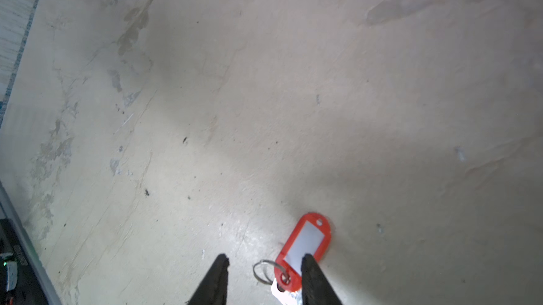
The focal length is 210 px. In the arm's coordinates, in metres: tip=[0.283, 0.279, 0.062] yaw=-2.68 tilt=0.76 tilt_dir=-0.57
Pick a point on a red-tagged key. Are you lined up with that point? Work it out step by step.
Red-tagged key: pixel (308, 238)
Where the gripper would land if lowered straight down: (292, 246)
Error right in the picture ≈ 0.010 m
Error up in the picture ≈ 0.005 m
Picture right, in the arm's axes = (cos(yaw), sin(yaw)) = (cos(-2.68), sin(-2.68)) = (-0.895, -0.445)
Picture up, in the arm's axes = (-sin(yaw), cos(yaw)) = (0.445, -0.895)
Move = error right × picture right + error up × picture up = 0.010 × (-0.895, -0.445) + 0.005 × (0.445, -0.895) = (-0.007, -0.009) m
Goal = tip + move = (0.283, 0.279) + (-0.007, -0.009) = (0.276, 0.270) m
Distance to move = √((-0.007)² + (-0.009)²) = 0.011 m
Lined up (within 0.02 m)? 0.011 < 0.02, so yes
